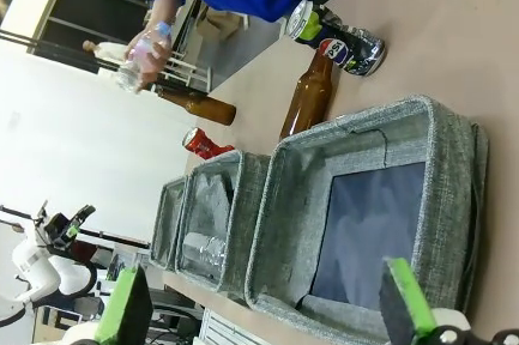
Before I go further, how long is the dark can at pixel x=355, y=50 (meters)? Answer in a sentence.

It's about 0.133 metres long.

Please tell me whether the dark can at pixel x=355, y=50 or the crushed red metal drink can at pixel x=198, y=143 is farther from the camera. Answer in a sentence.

The more distant is the crushed red metal drink can.

